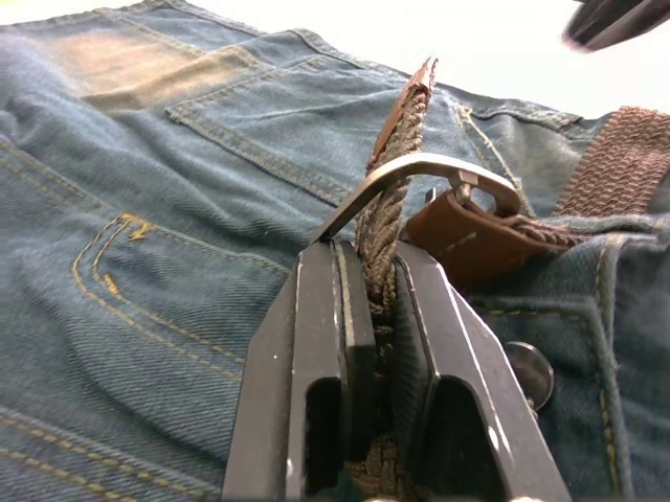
Can you estimate how far pixel (131, 173) is from pixel (278, 113)? [centimetres] A rough figure will do. Answer: Close to 10 cm.
Would you say pixel (66, 40) lies more than 20 cm from where the camera is? Answer: Yes.
Pixel (559, 150): how much farther than pixel (131, 173)? [centimetres] A rough figure will do. Answer: Around 3 cm, I think.
Tell me the distance from the camera to pixel (365, 373). [centimetres] A rough figure will do. Answer: It's 6 cm away.
Find the distance between pixel (422, 486) and the camera. [centimetres] A rough figure will do. Answer: It's roughly 6 cm from the lens.
Has pixel (208, 325) got more than 5.6 cm of space between it and the camera? Answer: Yes.
What's the distance between pixel (365, 373) and pixel (66, 40)? [centimetres] A rough figure will do. Answer: Roughly 40 cm.
